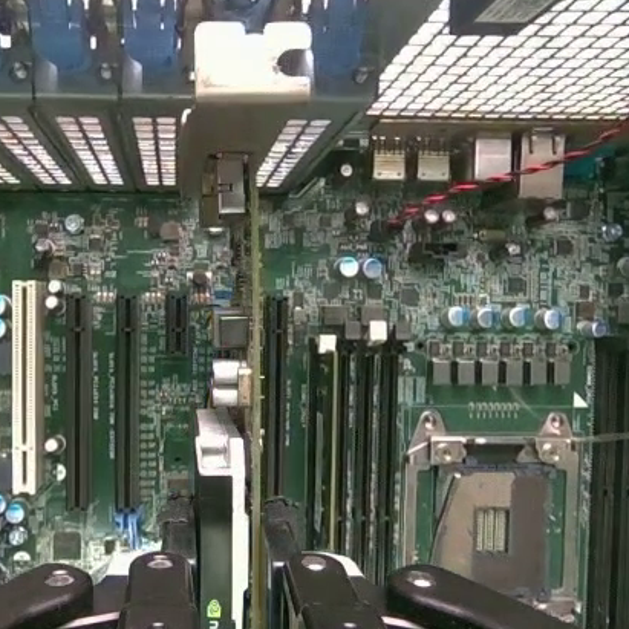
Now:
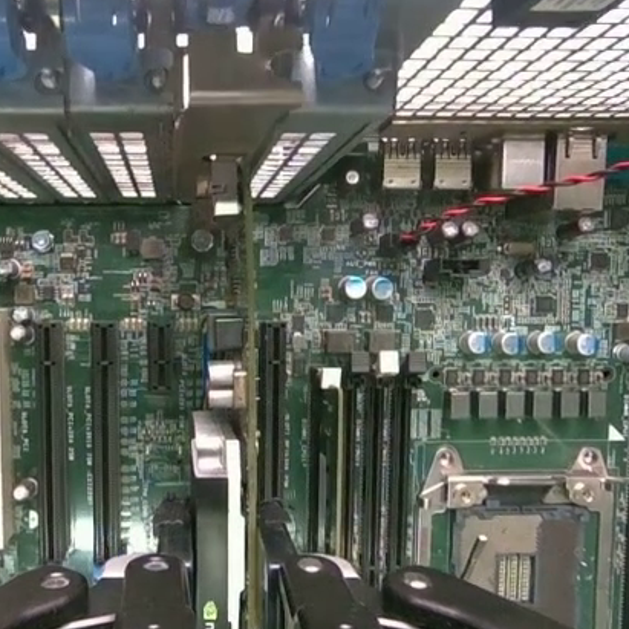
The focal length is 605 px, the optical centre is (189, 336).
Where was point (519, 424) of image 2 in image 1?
[494, 391]
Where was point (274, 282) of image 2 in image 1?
[277, 263]
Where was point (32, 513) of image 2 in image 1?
[60, 466]
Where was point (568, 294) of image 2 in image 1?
[537, 276]
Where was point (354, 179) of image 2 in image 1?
[348, 172]
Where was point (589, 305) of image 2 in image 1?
[555, 286]
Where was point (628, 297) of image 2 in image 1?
[589, 280]
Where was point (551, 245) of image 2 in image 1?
[521, 233]
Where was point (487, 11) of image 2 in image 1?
[448, 24]
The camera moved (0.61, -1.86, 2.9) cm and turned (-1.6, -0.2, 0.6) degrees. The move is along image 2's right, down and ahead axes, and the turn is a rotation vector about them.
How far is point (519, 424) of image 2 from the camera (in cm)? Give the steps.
In image 1: (494, 391)
Lens distortion: small
With the camera's turn undone = (494, 391) rotated by (1.6, 0.2, -0.6) degrees = (496, 371)
Parallax in y = 371 − 424 = -53 px
Pixels from centre = 371 − 336 = 35 px
Depth = (focal length × move down − pixels from centre × move ahead) ÷ parallax = (605 × (-1.86) − 35 × 2.9) ÷ (-53) = (-1125.3 − 101.5) ÷ (-53) = -1226.8 ÷ (-53) = 23.1 cm
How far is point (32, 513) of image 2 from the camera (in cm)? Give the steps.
In image 1: (60, 466)
Lens distortion: small
With the camera's turn undone = (60, 466) rotated by (1.6, 0.2, -0.6) degrees = (64, 450)
Parallax in y = 450 − 513 = -63 px
Pixels from centre = 450 − 336 = 114 px
Depth = (focal length × move down − pixels from centre × move ahead) ÷ parallax = (605 × (-1.86) − 114 × 2.9) ÷ (-63) = (-1125.3 − 330.6) ÷ (-63) = -1455.9 ÷ (-63) = 23.1 cm
